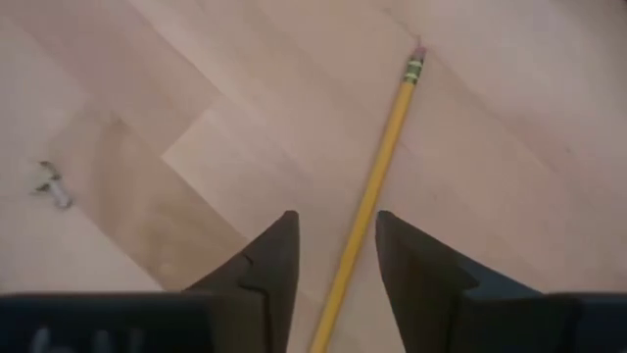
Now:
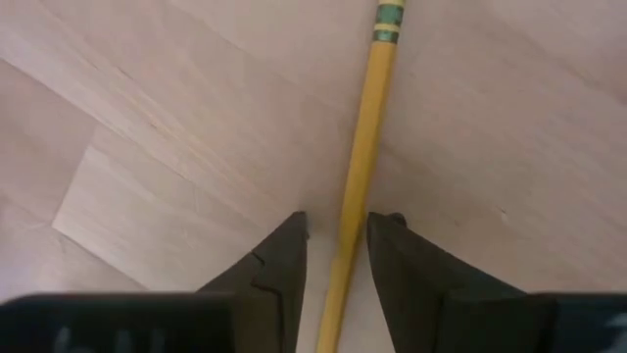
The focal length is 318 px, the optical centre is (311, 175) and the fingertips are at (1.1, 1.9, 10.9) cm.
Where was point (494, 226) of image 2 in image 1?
[458, 204]
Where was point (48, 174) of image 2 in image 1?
[171, 120]
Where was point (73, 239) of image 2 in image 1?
[174, 169]
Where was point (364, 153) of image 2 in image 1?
[385, 157]
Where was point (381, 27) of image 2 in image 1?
[409, 75]
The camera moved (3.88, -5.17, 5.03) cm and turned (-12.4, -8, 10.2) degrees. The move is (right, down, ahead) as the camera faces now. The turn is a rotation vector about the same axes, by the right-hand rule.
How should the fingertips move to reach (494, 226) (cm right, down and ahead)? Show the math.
In image 1: (458, 204)
Lens distortion: small
Corrected for the turn = (458, 204) rotated by (12.4, 8, -10.2) degrees = (515, 101)
Parallax in y = 101 - 226 = -125 px
Pixels from centre = 101 - 175 = -74 px
Depth = (focal length * move down - pixels from centre * move ahead) / parallax = (318 * (-5.17) - (-74) * 5.03) / (-125) = (-1644.06 - (-372.22)) / (-125) = -1271.84 / (-125) = 10.2 cm
Right of the camera = (x - centre x) * depth / focal length = (494 - 311) * 10.2 / 318 = 5.9 cm
Down from the camera = (y - centre y) * depth / focal length = (226 - 175) * 10.2 / 318 = 1.6 cm
From the fingertips = (right, down, depth) - fingertips = (5.9, 1.6, 10.2) - (1.1, 1.9, 10.9) = (4.8, -0.3, -0.7) cm
Between the fingers? maybe
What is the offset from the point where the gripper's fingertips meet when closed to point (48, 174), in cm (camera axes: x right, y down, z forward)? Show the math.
In image 1: (171, 120)
Lens distortion: small
Corrected for the turn = (171, 120) rotated by (12.4, 8, -10.2) degrees = (202, 73)
Parallax in x = 202 - 48 = 154 px
Pixels from centre = 202 - 311 = -109 px
Depth = (focal length * move right - pixels from centre * move ahead) / parallax = (318 * 3.88 - (-109) * 5.03) / 154 = (1233.84 - (-548.27)) / 154 = 1782.11 / 154 = 11.6 cm
Right of the camera = (x - centre x) * depth / focal length = (48 - 311) * 11.6 / 318 = -9.6 cm
Down from the camera = (y - centre y) * depth / focal length = (174 - 175) * 11.6 / 318 = 0.0 cm
From the fingertips = (right, down, depth) - fingertips = (-9.6, 0.0, 11.6) - (1.1, 1.9, 10.9) = (-10.7, -1.9, 0.7) cm
Between the fingers? no
